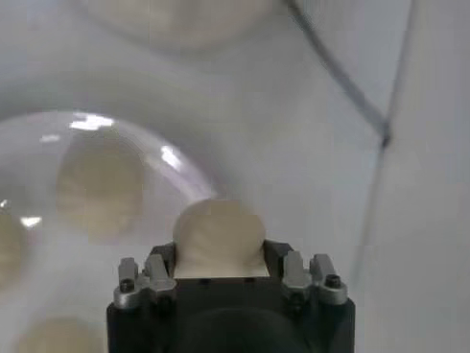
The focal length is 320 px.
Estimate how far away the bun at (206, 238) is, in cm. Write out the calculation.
Real size ≈ 6.6 cm
Opposite edges: (174, 239), (264, 237)
Apparent size = √((264 - 174)² + (239 - 237)²) = 90 px
Depth = focal length · real size / apparent size = 320 · 6.6 / 90 = 23.5 cm
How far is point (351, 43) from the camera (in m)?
0.41
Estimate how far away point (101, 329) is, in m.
0.31
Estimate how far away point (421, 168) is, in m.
0.44
